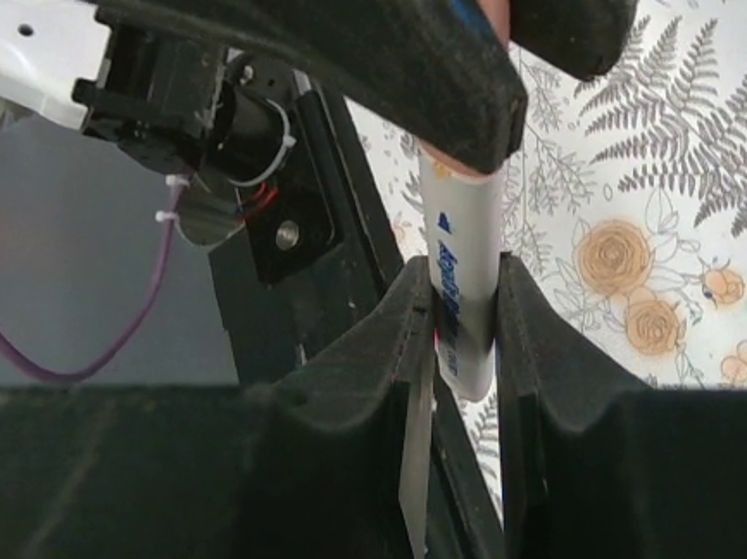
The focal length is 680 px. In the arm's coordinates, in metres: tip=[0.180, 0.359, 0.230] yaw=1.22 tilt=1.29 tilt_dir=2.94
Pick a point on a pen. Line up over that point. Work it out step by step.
Pen: pixel (461, 197)
Spot straight below the gripper: (679, 371)
Gap right in the picture ≈ 0.026 m, ignoring height (the point only appears left of the landing spot because of the viewpoint)
Gap up in the picture ≈ -0.004 m
Picture right, in the arm's axes = (cos(yaw), sin(yaw)) = (cos(1.22), sin(1.22)) = (0.344, 0.939)
Picture up, in the arm's axes = (-sin(yaw), cos(yaw)) = (-0.939, 0.344)
Move = gap right × picture right + gap up × picture up = 0.026 × (0.344, 0.939) + (-0.004) × (-0.939, 0.344) = (0.013, 0.023) m
Goal = tip + move = (0.180, 0.359) + (0.013, 0.023) = (0.193, 0.382) m
Distance to move = √(0.013² + 0.023²) = 0.026 m
Already lined up (within 0.02 m)? 0.026 ≥ 0.02, so no
